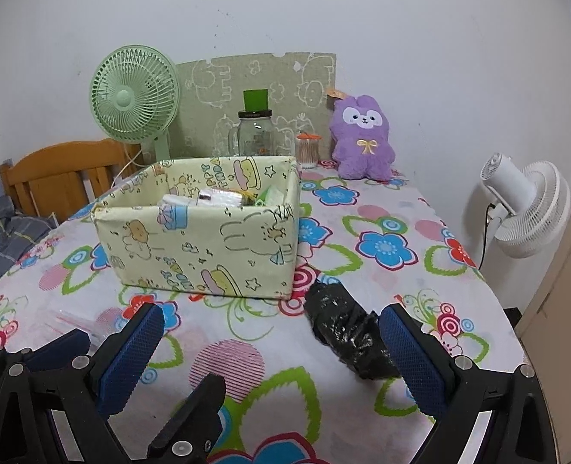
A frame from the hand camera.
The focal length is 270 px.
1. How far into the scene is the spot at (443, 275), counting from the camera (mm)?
269 millimeters
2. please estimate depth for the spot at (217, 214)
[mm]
198 millimeters
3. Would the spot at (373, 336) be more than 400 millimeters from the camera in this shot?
nope
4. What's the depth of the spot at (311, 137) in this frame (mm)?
544 millimeters
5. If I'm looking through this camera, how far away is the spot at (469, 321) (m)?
0.206 meters
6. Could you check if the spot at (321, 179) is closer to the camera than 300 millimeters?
nope
